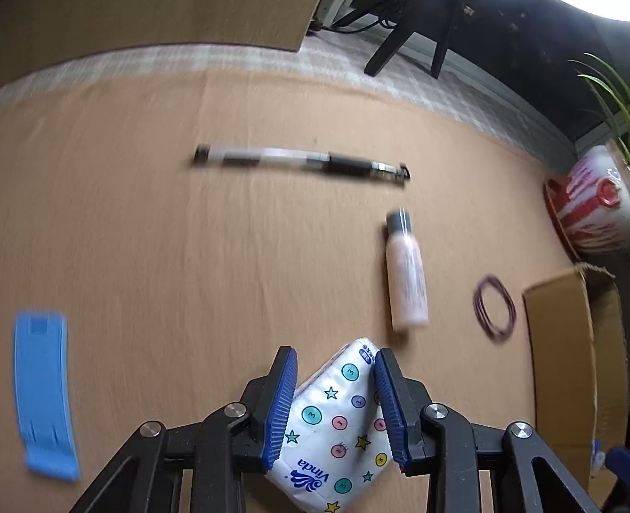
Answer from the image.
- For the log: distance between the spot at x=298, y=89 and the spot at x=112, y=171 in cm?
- 15.4 cm
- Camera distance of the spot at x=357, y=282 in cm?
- 16.1 cm
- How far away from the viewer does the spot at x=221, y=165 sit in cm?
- 16.0 cm
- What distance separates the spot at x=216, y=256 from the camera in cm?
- 14.0 cm
